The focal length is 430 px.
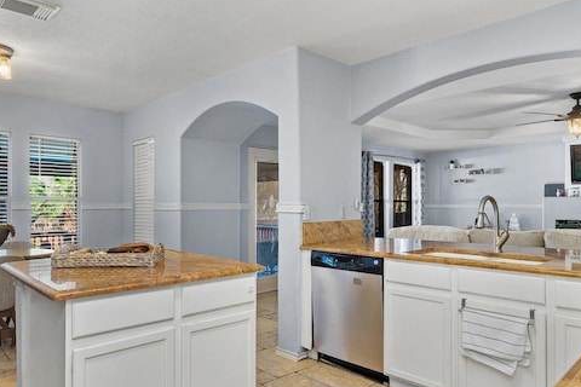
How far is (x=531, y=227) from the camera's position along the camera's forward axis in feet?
28.7

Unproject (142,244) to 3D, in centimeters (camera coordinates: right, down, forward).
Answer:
(-82, 29, 234)

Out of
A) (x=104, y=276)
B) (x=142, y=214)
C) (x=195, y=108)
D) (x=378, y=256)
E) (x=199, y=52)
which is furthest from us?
(x=142, y=214)

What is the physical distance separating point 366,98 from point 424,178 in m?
6.55

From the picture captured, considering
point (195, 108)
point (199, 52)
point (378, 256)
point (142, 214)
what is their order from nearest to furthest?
point (378, 256)
point (199, 52)
point (195, 108)
point (142, 214)

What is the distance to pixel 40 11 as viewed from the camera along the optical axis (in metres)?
2.74

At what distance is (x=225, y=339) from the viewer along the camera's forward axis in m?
2.08

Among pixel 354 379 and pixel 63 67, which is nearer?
pixel 354 379

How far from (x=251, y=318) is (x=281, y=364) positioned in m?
1.34

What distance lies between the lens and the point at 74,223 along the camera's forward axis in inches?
211

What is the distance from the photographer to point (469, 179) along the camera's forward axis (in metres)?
9.51

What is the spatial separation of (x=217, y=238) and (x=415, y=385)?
2937 mm

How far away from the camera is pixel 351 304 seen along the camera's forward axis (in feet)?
10.4

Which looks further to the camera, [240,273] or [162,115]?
[162,115]

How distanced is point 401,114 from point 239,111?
296 cm

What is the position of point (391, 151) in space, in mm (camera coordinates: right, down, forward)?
(2056, -848, 9057)

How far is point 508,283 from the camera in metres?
2.44

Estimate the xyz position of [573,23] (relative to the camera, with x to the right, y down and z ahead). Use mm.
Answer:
(1715, -1033, 2793)

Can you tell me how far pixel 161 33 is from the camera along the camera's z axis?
125 inches

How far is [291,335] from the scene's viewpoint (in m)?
3.51

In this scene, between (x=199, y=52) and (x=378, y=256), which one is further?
(x=199, y=52)

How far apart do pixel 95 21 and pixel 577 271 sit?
3.27m

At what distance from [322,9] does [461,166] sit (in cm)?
757
